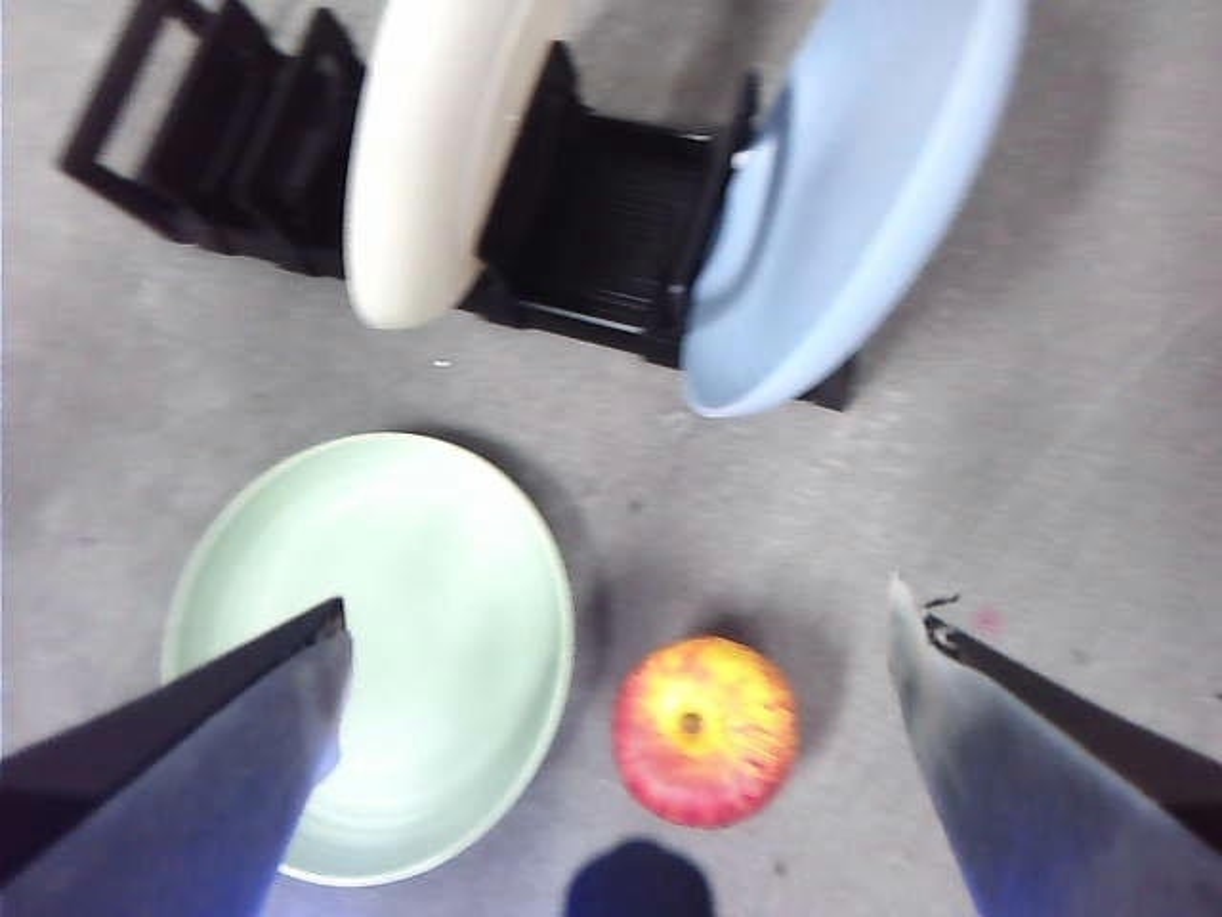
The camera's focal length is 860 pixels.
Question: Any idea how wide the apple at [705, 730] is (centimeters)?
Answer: 6.8

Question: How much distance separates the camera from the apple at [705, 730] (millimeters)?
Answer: 313

